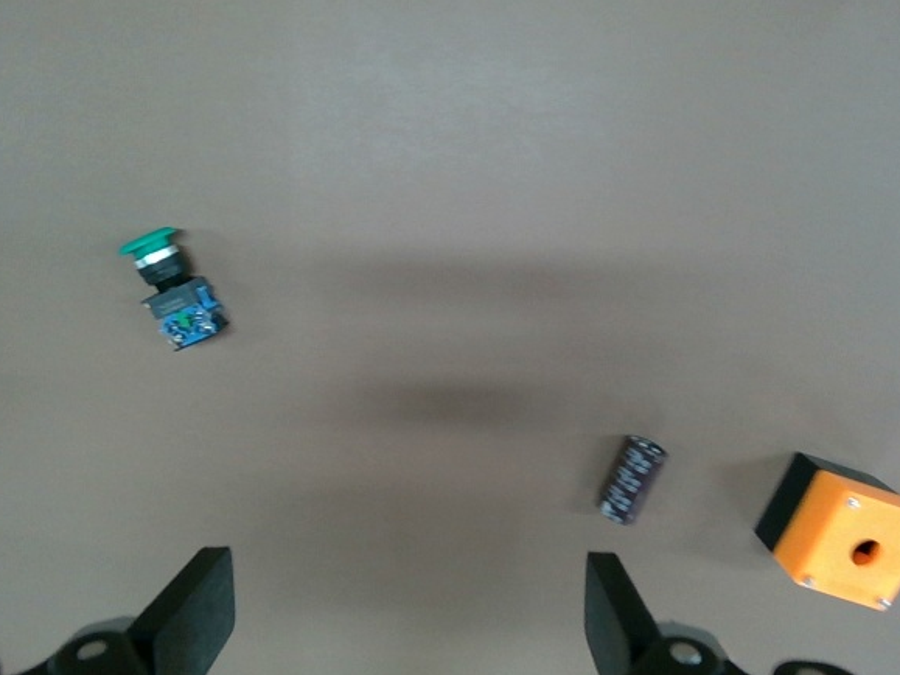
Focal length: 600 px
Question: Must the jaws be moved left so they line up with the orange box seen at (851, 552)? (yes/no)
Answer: No.

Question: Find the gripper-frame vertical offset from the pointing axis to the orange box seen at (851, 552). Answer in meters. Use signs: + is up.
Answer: -0.112

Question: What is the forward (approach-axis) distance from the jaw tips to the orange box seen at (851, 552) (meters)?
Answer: 0.238

